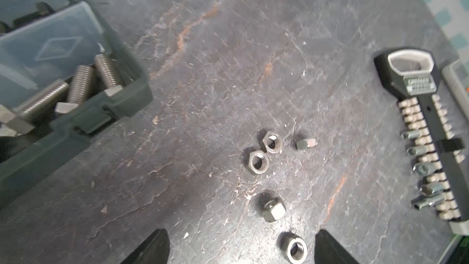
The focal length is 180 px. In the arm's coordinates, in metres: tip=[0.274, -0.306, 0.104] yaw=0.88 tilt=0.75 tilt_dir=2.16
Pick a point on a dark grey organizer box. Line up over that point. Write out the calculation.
Dark grey organizer box: at (29, 169)
Spot straight below the gripper: (214, 215)
Gap right in the image: about -0.135 m
Gap up in the image: about 0.038 m
Image right, in the arm's axes = (cos(yaw), sin(yaw)) = (cos(0.88), sin(0.88)) = (0.637, 0.771)
Image up, in the arm's axes = (-sin(yaw), cos(yaw)) = (-0.771, 0.637)
Move = gap right * image right + gap up * image up = -0.135 * (0.637, 0.771) + 0.038 * (-0.771, 0.637) = (-0.115, -0.080) m
Goal = tip + move = (0.274, -0.306) + (-0.115, -0.080) = (0.159, -0.386) m
Length of the move = sqrt((-0.115)^2 + (-0.080)^2) = 0.140 m
Already lined up (within 0.02 m)? 0.140 >= 0.02, so no
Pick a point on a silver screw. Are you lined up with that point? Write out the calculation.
Silver screw: at (105, 67)
Spot straight below the gripper: (214, 215)
Gap right in the image: about -0.109 m
Gap up in the image: about 0.129 m
Image right, in the arm's axes = (cos(yaw), sin(yaw)) = (cos(0.88), sin(0.88)) = (0.637, 0.771)
Image up, in the arm's axes = (-sin(yaw), cos(yaw)) = (-0.771, 0.637)
Move = gap right * image right + gap up * image up = -0.109 * (0.637, 0.771) + 0.129 * (-0.771, 0.637) = (-0.169, -0.002) m
Goal = tip + move = (0.274, -0.306) + (-0.169, -0.002) = (0.105, -0.308) m
Length of the move = sqrt((-0.169)^2 + (-0.002)^2) = 0.169 m
Lined up (within 0.02 m)? 0.169 >= 0.02, so no
